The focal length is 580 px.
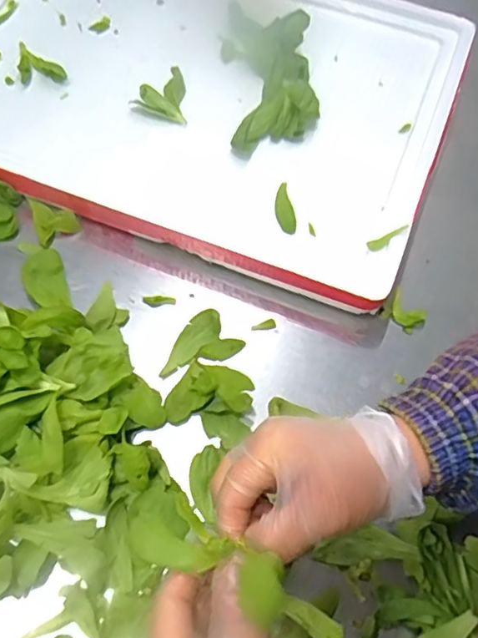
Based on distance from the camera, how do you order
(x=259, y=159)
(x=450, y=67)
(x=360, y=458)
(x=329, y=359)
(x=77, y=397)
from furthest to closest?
(x=450, y=67)
(x=259, y=159)
(x=329, y=359)
(x=77, y=397)
(x=360, y=458)

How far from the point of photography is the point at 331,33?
2.197 feet

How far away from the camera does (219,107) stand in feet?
2.06

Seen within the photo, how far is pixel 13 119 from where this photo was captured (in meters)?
0.60

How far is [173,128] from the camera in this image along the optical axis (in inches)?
24.09

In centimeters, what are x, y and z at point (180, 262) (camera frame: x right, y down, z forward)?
(-5.8, -5.4, 56.8)

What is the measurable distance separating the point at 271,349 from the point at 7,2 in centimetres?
51.7

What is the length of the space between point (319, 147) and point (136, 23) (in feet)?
0.86

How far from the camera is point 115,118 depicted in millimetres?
609

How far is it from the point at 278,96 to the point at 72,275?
27.5cm

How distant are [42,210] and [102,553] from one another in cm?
33.5

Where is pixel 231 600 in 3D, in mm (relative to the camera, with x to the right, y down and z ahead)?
(-4, 137, 271)

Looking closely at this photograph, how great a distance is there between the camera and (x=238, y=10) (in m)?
0.67

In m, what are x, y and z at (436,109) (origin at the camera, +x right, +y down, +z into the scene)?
(0.207, -0.218, 0.635)

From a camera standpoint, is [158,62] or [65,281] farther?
[158,62]

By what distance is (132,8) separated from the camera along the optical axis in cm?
68.8

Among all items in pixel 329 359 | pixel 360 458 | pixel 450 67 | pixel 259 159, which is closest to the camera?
pixel 360 458

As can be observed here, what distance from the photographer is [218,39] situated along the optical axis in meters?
0.66

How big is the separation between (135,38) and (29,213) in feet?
0.80

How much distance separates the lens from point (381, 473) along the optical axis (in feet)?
0.99

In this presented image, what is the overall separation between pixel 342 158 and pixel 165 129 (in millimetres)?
185

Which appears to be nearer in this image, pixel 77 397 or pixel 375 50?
pixel 77 397

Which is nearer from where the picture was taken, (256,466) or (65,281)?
(256,466)
